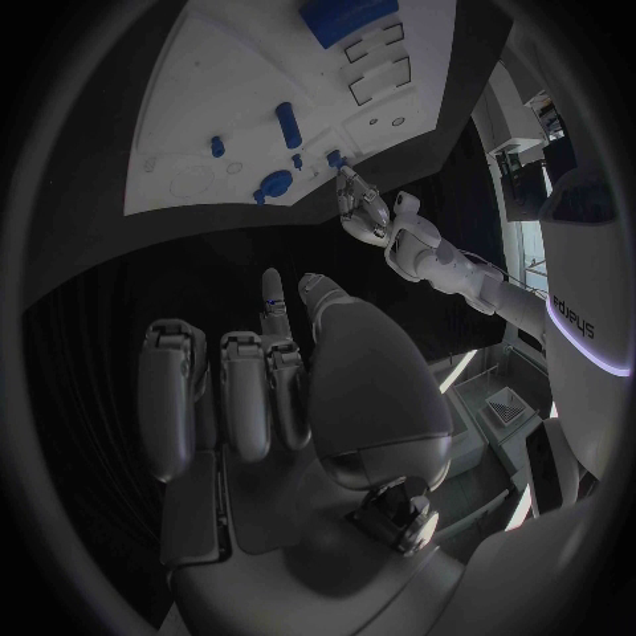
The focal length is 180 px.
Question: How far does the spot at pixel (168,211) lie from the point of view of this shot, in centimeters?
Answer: It's roughly 21.0 cm from the lens.

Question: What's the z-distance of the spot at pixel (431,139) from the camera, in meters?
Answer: Around 0.279 m.

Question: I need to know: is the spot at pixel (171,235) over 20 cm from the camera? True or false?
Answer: True

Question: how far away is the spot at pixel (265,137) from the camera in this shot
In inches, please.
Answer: It's roughly 6.6 in from the lens.

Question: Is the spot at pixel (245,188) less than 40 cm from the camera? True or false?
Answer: True

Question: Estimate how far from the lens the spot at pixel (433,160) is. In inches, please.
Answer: The depth is 15.9 in.

